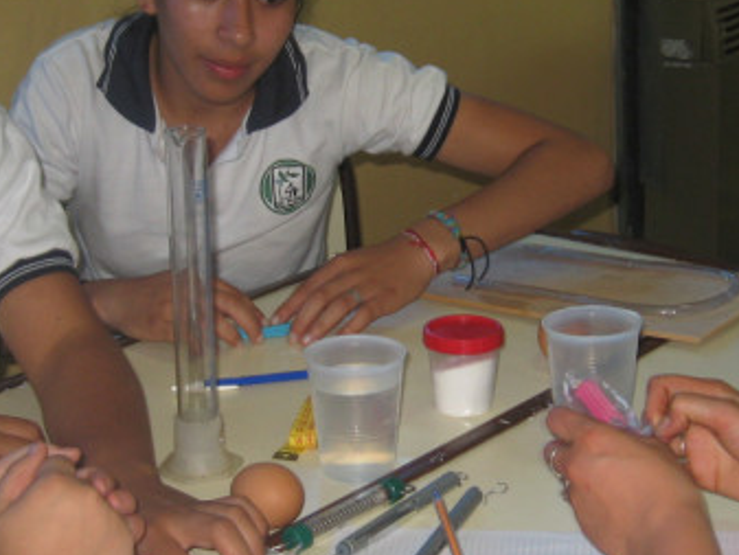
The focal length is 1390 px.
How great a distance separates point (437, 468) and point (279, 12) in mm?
858

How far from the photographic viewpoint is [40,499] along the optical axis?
104 cm

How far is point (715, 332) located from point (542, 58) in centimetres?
199

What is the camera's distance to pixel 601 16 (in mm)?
3676

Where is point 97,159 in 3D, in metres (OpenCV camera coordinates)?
(-0.40, -0.17, 2.04)

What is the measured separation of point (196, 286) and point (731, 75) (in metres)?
2.40

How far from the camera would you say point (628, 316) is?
1433 millimetres

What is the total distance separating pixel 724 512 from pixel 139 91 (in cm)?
114

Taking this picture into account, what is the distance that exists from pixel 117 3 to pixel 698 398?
5.22 feet

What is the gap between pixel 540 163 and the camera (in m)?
2.11

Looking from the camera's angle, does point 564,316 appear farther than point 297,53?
No

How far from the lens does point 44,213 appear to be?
5.47ft

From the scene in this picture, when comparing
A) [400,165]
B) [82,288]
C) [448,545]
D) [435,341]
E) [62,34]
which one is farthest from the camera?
[400,165]

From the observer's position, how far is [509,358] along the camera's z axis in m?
1.58

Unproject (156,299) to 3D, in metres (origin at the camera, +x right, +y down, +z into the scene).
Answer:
(-0.26, 0.03, 1.67)

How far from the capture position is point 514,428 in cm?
139

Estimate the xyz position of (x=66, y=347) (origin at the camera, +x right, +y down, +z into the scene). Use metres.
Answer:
(-0.33, 0.08, 1.52)

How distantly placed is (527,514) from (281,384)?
0.39m

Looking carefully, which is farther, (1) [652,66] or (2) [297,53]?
(1) [652,66]

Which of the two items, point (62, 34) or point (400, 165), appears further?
point (400, 165)

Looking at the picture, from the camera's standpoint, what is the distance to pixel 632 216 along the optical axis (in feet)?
12.0

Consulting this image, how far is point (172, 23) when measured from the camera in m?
1.93

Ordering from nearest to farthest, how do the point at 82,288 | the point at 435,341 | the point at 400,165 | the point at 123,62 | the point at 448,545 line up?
the point at 448,545 → the point at 435,341 → the point at 82,288 → the point at 123,62 → the point at 400,165
